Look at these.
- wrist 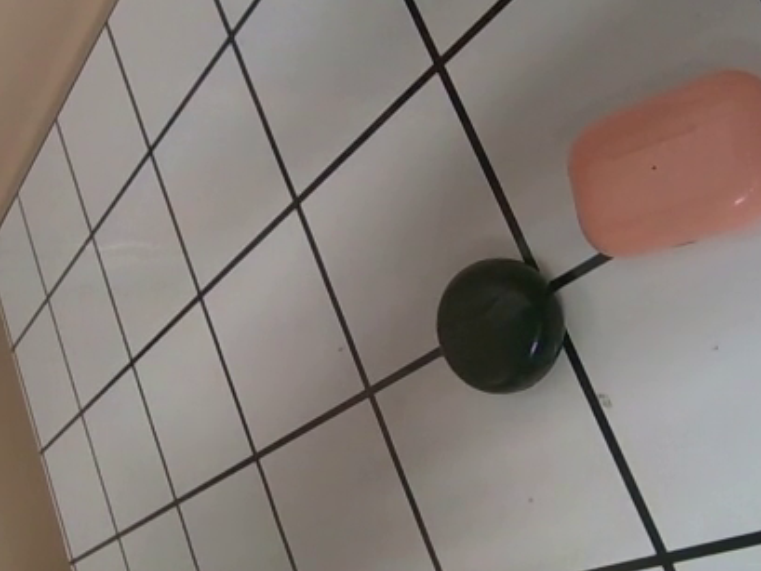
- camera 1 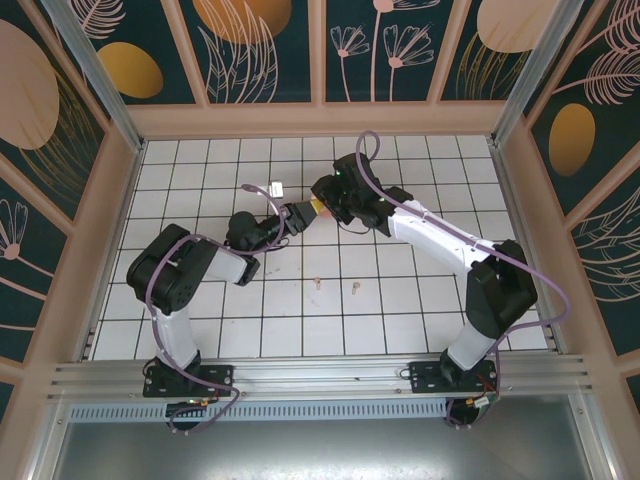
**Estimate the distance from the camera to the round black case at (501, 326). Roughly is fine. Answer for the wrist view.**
26 centimeters

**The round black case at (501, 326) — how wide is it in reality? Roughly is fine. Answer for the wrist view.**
5 centimeters

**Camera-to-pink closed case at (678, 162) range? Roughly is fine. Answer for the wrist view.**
21 centimeters

